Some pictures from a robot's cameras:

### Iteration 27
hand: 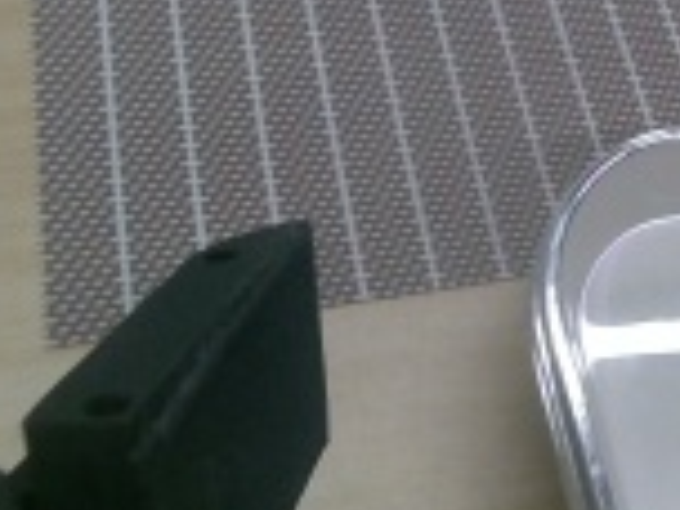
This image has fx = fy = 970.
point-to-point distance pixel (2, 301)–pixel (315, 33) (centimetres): 7.5
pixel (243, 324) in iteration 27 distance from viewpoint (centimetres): 8.4
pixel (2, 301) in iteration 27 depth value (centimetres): 17.4

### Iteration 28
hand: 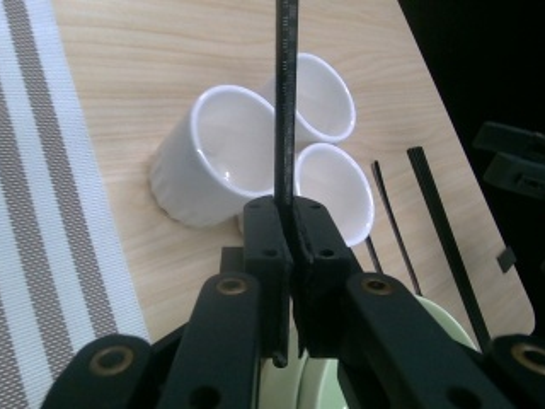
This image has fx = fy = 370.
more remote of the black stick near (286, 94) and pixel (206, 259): pixel (206, 259)
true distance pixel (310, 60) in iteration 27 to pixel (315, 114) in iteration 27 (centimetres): 1.2
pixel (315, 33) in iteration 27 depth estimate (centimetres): 19.9
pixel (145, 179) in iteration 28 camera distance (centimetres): 22.2
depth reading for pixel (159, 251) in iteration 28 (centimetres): 21.4
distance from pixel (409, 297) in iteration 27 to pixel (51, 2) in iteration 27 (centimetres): 9.0
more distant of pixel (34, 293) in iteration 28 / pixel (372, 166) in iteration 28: pixel (372, 166) in iteration 28
